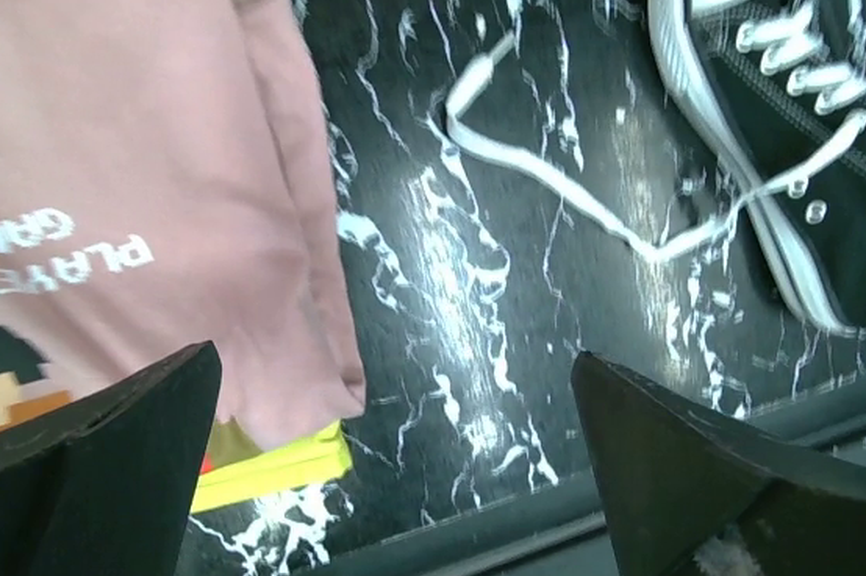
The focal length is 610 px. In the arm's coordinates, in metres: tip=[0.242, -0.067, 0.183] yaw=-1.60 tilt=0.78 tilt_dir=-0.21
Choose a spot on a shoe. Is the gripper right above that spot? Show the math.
Shoe: at (746, 36)
Spot straight below the gripper: (349, 296)
Gap right in the picture ≈ 0.188 m
Gap up in the picture ≈ 0.126 m
Picture right, in the arm's axes = (cos(yaw), sin(yaw)) = (cos(-1.60), sin(-1.60)) = (-0.029, -1.000)
Picture up, in the arm's axes = (-sin(yaw), cos(yaw)) = (1.000, -0.029)
Move = gap right × picture right + gap up × picture up = 0.188 × (-0.029, -1.000) + 0.126 × (1.000, -0.029) = (0.121, -0.192) m
Goal = tip + move = (0.242, -0.067) + (0.121, -0.192) = (0.363, -0.259) m
Distance to move = √(0.121² + (-0.192)²) = 0.227 m
Lined up (within 0.02 m)? 0.227 ≥ 0.02, so no
